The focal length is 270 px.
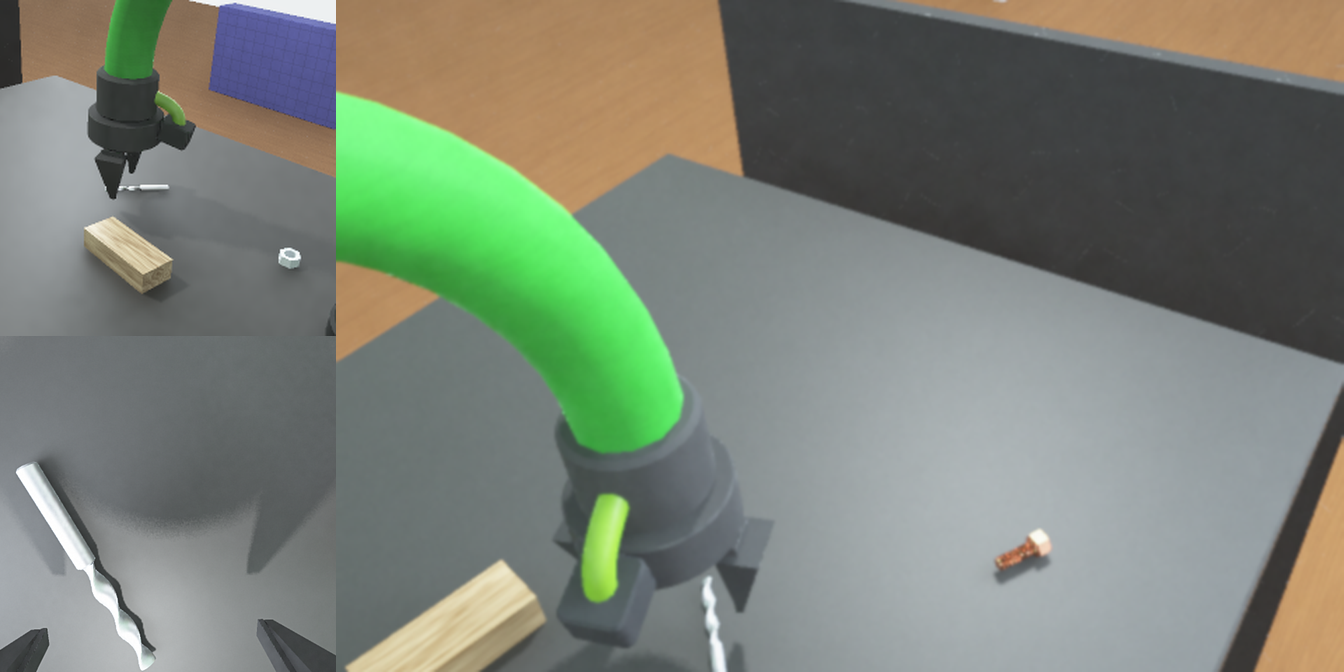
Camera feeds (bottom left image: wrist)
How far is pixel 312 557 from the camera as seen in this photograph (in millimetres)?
91

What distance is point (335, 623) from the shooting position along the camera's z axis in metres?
0.098

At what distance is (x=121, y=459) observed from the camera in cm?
8.0

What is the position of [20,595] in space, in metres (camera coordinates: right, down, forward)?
(-0.050, 0.031, 0.090)

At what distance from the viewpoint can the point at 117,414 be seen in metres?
0.077

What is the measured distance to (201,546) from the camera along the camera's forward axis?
0.088 meters

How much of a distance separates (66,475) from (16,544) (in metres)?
0.028

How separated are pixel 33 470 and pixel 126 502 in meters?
0.028

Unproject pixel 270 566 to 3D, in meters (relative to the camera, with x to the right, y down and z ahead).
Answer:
(0.035, 0.021, 0.091)

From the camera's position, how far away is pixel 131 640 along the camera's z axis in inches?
3.55

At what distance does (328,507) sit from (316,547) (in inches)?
0.54

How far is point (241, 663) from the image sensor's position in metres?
0.100

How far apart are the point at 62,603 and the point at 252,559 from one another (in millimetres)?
67

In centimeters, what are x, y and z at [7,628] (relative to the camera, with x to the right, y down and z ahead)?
(-5.6, 4.4, 9.2)

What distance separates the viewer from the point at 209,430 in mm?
80

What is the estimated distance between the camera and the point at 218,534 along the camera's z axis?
0.088 m
